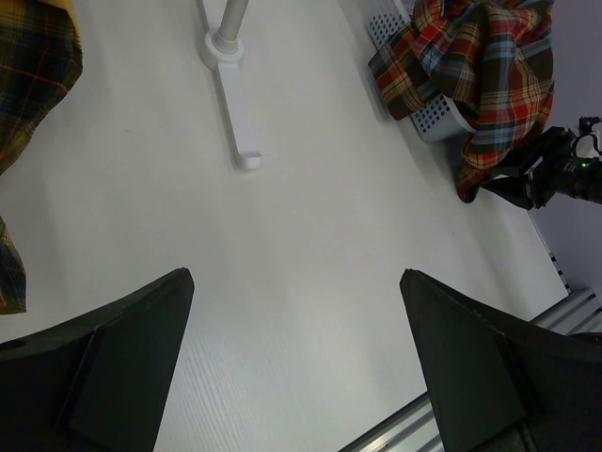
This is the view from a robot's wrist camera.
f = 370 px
Q: Give me the depth of pixel [148, 297].
A: 4.2 inches
Q: Estimate depth: pixel [263, 395].
A: 15.8 inches
Q: For this photo, is pixel [249, 209] or pixel [187, 312] closer to the camera?
A: pixel [187, 312]
